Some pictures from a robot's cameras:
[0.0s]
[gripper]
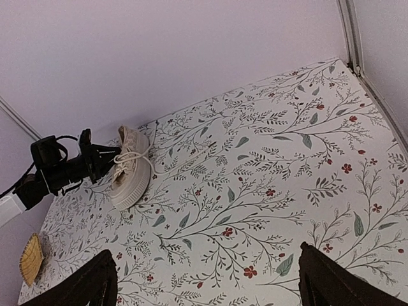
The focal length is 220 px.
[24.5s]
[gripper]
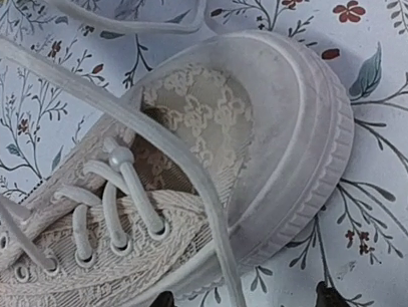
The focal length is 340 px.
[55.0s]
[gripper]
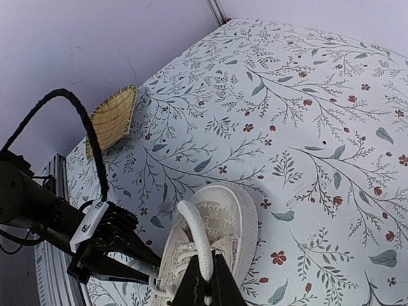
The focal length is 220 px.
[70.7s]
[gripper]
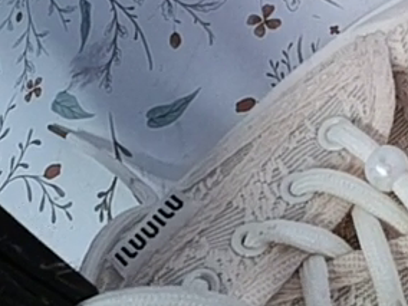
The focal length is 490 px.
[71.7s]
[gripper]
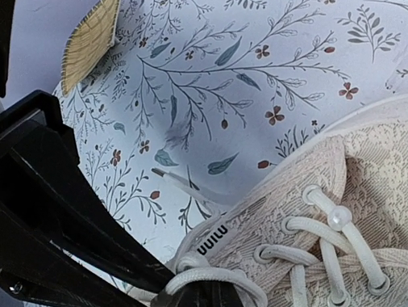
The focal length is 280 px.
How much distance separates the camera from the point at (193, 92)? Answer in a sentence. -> Looking through the camera, the point at (193, 92) is about 24.6 cm away.
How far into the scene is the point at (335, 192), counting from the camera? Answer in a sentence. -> The photo places the point at (335, 192) at a depth of 10.0 cm.
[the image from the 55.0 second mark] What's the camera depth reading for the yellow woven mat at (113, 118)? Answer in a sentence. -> Relative to the camera, the yellow woven mat at (113, 118) sits at a depth of 53.5 cm.
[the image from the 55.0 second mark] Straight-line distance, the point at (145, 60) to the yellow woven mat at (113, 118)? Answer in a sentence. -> In the real scene, the point at (145, 60) and the yellow woven mat at (113, 118) are separated by 23.1 cm, point to point.
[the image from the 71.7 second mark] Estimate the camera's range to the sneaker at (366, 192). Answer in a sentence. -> The distance from the camera to the sneaker at (366, 192) is 10.7 cm.
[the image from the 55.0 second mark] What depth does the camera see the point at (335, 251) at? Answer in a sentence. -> The photo places the point at (335, 251) at a depth of 18.5 cm.
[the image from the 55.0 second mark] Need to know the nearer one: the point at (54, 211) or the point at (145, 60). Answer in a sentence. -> Of the point at (54, 211) and the point at (145, 60), the camera is closer to the point at (54, 211).
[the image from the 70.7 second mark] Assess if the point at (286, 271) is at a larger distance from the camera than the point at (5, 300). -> yes
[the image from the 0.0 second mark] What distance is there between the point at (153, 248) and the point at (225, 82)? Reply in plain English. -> Straight-line distance, the point at (153, 248) to the point at (225, 82): 43.4 cm.
